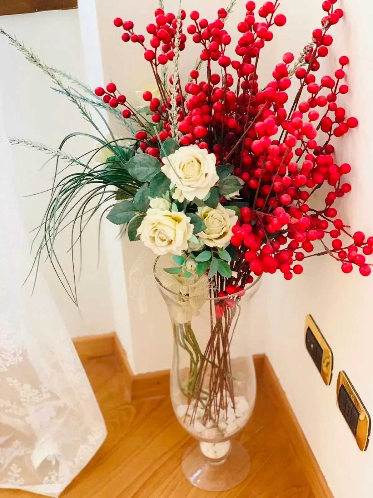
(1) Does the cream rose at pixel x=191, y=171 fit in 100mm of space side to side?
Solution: Yes.
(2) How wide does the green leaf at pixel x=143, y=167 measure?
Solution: 40mm.
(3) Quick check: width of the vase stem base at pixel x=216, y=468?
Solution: 133mm.
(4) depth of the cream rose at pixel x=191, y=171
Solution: 1010mm.
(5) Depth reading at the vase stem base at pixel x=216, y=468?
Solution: 1441mm.
